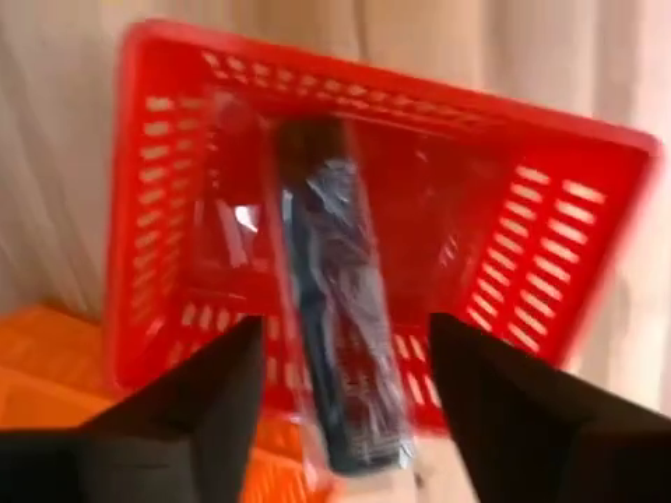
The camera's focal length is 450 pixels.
camera range to the red basket at (554, 182) (cm) ... 17
camera range to point (46, 387) (cm) ... 15
camera range to point (467, 411) (cm) ... 9
